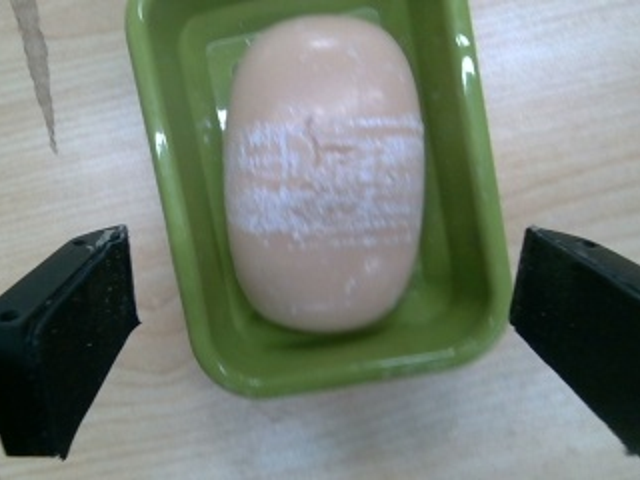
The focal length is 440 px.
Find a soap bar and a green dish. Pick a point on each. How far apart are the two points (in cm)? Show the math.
Soap bar: at (323, 155), depth ≈ 11.5 cm
Green dish: at (261, 359), depth ≈ 13.3 cm
Difference across the image ≈ 6.1 cm
Depth difference = 13.3 - 11.5 = 1.8 cm
Total distance = sqrt(difference across the image^2 + depth difference^2) = sqrt(6.1^2 + 1.8^2) = 6.4 cm
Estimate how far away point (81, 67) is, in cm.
15.8
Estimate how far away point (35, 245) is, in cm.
16.5
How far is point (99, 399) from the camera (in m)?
0.17
